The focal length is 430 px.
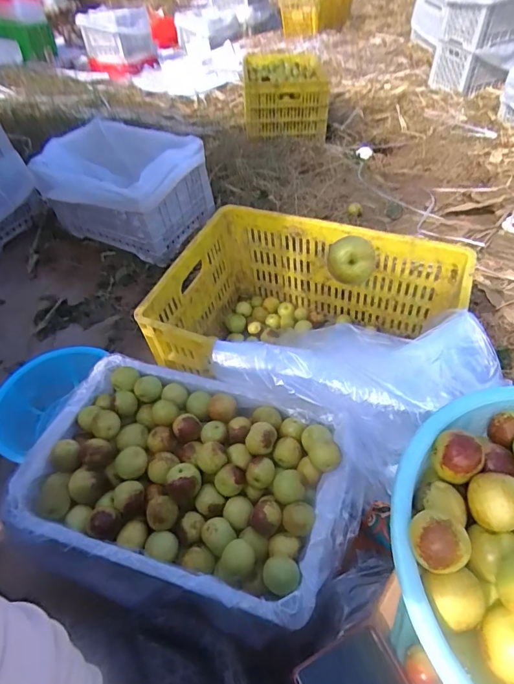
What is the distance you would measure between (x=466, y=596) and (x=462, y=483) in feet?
0.25

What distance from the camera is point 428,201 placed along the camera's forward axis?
4.646 ft

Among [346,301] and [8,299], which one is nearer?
[346,301]

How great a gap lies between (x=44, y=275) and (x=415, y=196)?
4.039 ft

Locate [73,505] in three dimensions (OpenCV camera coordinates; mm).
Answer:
(-253, 225, 594)

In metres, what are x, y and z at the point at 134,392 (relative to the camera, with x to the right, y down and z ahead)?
(-0.195, 0.080, 0.686)

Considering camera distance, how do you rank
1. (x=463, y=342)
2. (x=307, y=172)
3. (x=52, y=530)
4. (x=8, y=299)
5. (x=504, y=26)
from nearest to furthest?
(x=52, y=530)
(x=463, y=342)
(x=8, y=299)
(x=307, y=172)
(x=504, y=26)

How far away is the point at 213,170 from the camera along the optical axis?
4.876 ft

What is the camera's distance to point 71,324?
113.1 cm

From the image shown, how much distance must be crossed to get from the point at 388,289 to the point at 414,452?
0.63m

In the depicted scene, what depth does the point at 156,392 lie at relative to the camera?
2.248 feet

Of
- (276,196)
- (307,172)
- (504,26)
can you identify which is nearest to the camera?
(276,196)

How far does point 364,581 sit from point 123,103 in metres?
2.41

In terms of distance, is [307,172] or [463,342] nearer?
[463,342]

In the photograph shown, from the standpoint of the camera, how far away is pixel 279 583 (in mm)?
485

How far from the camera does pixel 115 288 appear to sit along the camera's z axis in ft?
3.95

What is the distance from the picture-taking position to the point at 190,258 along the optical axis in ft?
2.85

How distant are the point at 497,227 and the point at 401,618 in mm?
1276

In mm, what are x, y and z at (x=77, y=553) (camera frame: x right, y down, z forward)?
(-226, 266, 542)

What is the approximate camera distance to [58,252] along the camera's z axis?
4.345ft

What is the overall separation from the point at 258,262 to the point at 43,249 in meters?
0.74

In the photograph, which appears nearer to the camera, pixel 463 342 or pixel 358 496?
pixel 358 496

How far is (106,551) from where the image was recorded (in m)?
0.53
